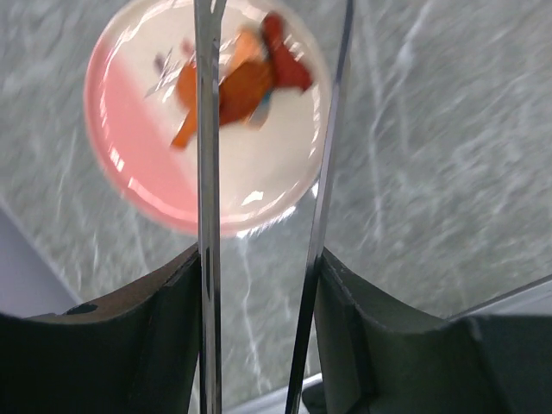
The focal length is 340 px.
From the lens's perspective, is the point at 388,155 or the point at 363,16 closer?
the point at 363,16

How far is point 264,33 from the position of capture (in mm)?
260

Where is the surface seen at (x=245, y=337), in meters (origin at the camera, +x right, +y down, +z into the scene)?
(-0.032, 0.140, 0.367)

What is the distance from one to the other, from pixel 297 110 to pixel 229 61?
0.224 ft

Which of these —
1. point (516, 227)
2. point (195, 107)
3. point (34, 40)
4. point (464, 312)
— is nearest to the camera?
point (195, 107)

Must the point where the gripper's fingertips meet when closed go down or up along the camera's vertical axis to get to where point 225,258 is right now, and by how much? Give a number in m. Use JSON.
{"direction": "down", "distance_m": 0.032}

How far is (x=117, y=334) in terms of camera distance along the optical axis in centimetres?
6.1

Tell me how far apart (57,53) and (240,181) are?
7.41 inches

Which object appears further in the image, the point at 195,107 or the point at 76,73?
the point at 76,73

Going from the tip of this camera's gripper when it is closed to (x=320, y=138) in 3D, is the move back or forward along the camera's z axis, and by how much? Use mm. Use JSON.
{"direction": "forward", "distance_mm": 145}

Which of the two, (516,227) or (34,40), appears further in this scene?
(516,227)

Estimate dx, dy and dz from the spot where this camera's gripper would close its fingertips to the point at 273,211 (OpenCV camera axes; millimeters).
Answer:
(5, -15, 160)

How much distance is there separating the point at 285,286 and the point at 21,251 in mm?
271

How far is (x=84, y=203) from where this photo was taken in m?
0.323

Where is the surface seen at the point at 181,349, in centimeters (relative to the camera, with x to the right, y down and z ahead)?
(-2.8, 4.3, 10.2)

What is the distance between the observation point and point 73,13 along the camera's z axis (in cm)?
27.4

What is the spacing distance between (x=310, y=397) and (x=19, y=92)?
1.387 ft

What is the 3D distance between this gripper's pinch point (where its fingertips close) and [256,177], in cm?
16.5

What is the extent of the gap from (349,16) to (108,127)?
22.4cm

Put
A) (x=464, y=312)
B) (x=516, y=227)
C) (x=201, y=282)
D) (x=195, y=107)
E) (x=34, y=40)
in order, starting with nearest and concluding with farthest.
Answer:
(x=201, y=282)
(x=195, y=107)
(x=34, y=40)
(x=516, y=227)
(x=464, y=312)

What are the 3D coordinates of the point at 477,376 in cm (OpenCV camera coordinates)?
(2.0, 1.7, 3.4)

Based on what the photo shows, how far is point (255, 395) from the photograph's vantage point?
391 millimetres

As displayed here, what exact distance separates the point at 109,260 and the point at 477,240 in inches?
14.54

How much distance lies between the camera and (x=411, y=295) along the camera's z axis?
350mm

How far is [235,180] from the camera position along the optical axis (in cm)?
30.8

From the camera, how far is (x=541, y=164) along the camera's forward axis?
0.308 m

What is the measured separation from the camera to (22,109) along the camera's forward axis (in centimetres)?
29.7
